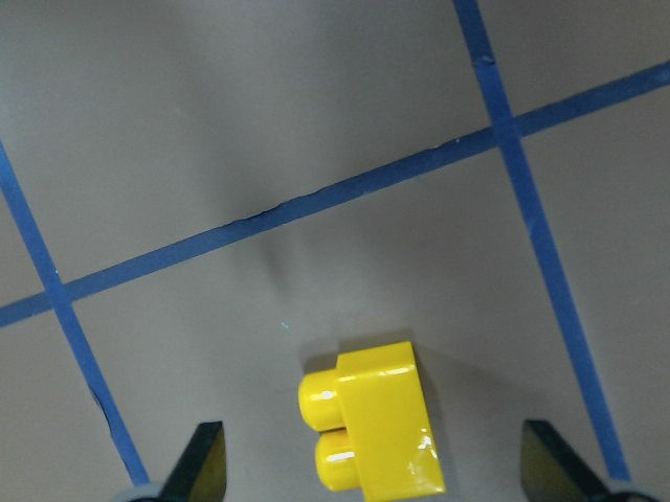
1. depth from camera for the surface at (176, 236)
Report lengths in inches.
approximately 9.4 in
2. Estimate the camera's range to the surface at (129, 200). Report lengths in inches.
approximately 9.3 in
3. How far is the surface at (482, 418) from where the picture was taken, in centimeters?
approximately 24.0 cm
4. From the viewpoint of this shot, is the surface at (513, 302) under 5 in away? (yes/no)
no
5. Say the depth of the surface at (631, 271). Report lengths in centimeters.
approximately 22.4 cm
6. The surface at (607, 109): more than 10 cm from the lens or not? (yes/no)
yes
